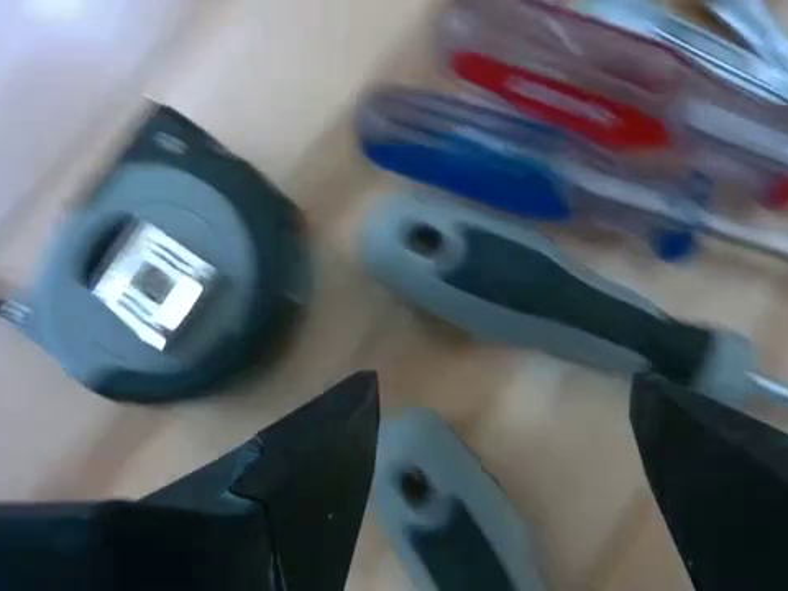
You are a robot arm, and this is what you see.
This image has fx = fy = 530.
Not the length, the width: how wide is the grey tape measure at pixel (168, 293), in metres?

0.061 m

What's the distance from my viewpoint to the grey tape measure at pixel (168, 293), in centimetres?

11.7 cm

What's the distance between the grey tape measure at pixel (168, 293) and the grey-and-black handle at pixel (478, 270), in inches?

2.7 in

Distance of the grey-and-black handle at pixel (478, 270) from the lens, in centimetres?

12.0 cm

